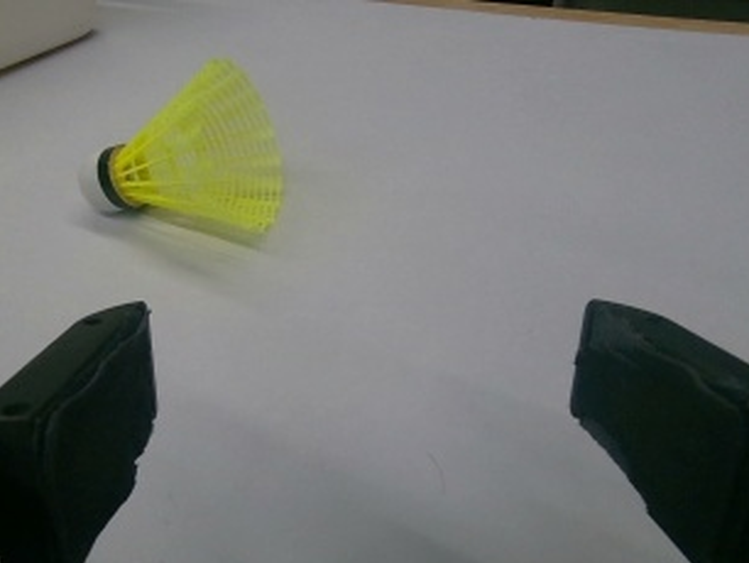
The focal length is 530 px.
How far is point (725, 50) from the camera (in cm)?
32.3
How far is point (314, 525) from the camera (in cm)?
12.8
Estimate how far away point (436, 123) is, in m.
0.275
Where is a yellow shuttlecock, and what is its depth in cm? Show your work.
Location: (197, 167)
Edges: (153, 121), (243, 228)
Apparent size = √((243 - 153)² + (228 - 121)²) = 140 px
Real size ≈ 5.3 cm
Depth = focal length × real size / apparent size = 530 × 5.3 / 140 = 20.1 cm
